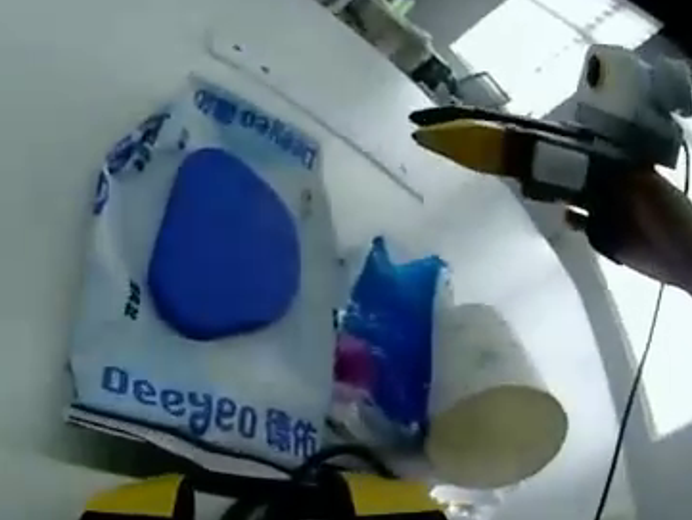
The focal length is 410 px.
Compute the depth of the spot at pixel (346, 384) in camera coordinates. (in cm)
roughly 18.7 cm
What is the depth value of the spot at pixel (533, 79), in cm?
roughly 305.5 cm
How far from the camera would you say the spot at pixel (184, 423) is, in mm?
roughly 115 mm
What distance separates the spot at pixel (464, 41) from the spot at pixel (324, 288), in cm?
roughly 453.2 cm
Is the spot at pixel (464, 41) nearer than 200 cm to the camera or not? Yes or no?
no
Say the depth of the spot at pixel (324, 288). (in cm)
roughly 20.8 cm
